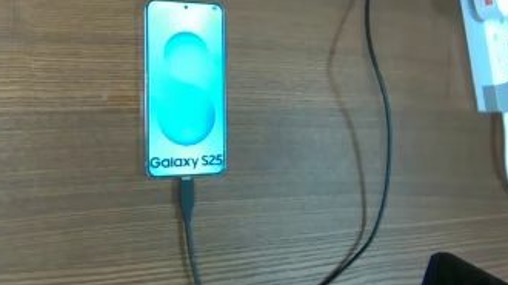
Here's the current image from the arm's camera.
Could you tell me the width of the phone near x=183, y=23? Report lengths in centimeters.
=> 7.0 cm.
